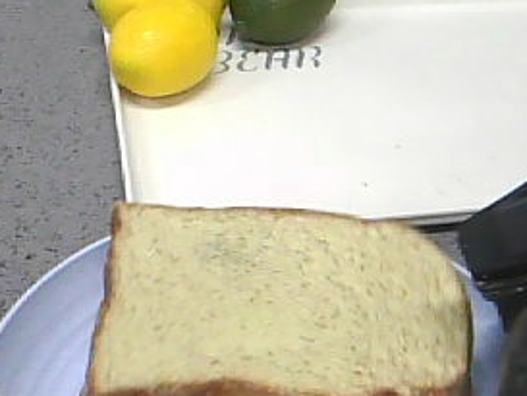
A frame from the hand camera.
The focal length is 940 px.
- the yellow lemon at (163, 45) measured width: 2.6 inches
- front-most of the yellow lemon at (163, 45), the bread at (309, 325): the bread
